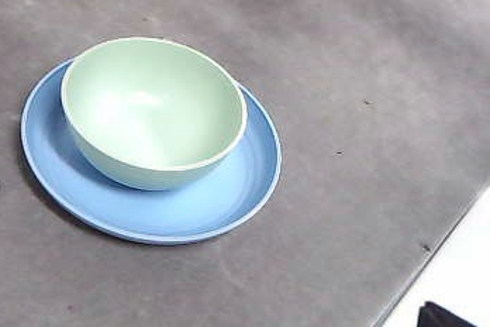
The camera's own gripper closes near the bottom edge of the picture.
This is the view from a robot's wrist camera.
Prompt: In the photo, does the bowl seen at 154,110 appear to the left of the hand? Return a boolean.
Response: true

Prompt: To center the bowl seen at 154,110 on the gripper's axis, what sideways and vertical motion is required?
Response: 2.6 centimetres left, 6.6 centimetres down

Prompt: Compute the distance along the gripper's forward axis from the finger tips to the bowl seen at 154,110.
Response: 40.0 centimetres

